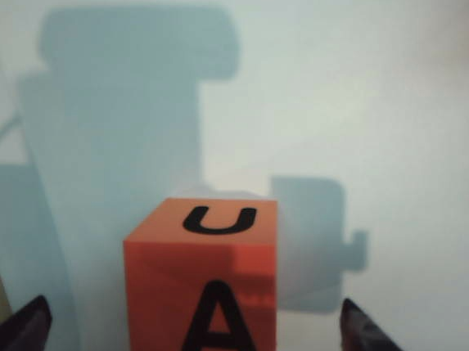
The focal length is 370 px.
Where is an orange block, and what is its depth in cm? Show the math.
Position in the image: (201, 280)
Edges: (125, 277), (275, 277)
Size in the image = 275 − 125 = 150 px
Real size ≈ 5.1 cm
Distance = focal length × real size ÷ size in the image = 370 × 5.1 ÷ 150 = 12.6 cm
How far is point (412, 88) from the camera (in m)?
0.150
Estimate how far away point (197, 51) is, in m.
0.159
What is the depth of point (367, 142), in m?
0.156
